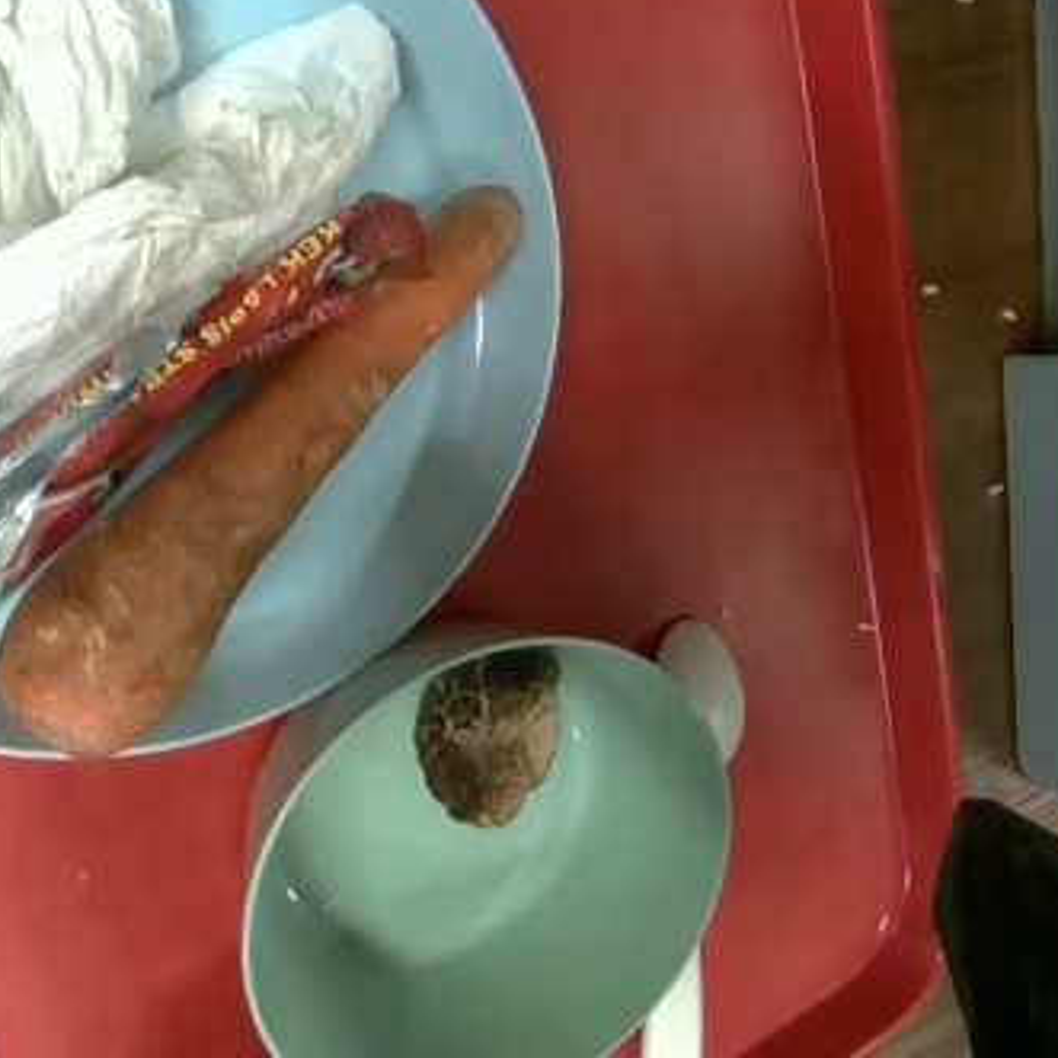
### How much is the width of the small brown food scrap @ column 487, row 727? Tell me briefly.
Just about 1.3 inches.

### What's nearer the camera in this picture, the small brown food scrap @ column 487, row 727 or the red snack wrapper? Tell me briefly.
Going with the red snack wrapper.

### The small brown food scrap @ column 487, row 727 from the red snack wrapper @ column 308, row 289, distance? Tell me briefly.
approx 4.5 inches

